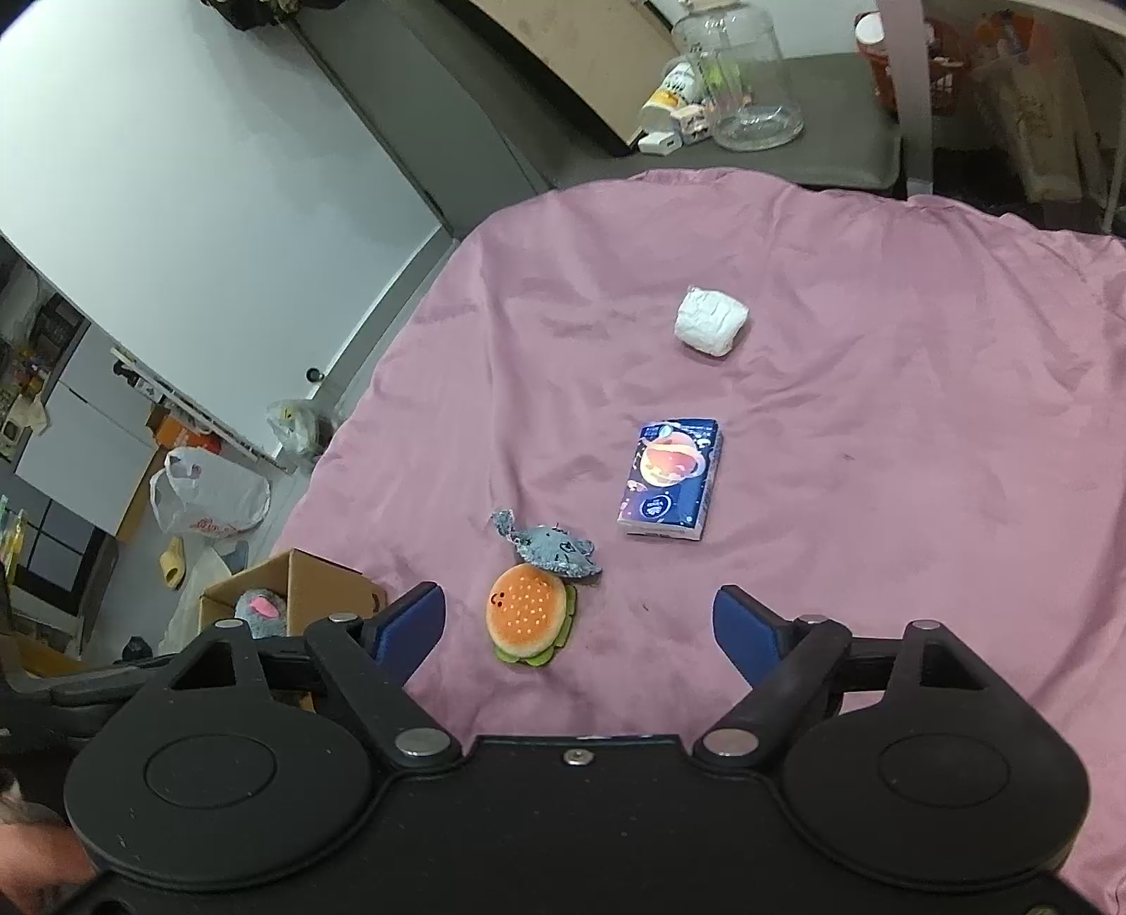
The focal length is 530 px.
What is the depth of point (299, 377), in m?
1.323
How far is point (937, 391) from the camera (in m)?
0.261
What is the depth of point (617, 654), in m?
0.282
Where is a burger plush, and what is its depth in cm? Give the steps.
Pixel: (530, 611)
Opposite edges: (487, 599), (561, 631)
Apparent size = √((561 - 487)² + (631 - 599)²) = 81 px
Physical size ≈ 4.8 cm
Depth = focal length × physical size / apparent size = 530 × 4.8 / 81 = 31.4 cm
